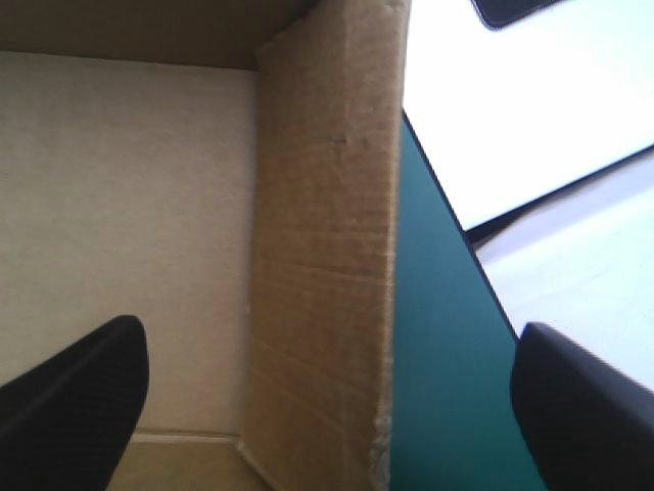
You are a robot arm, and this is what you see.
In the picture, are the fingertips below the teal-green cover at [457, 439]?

no

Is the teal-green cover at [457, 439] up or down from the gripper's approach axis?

down

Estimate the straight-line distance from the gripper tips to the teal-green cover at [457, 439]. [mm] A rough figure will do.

156 mm

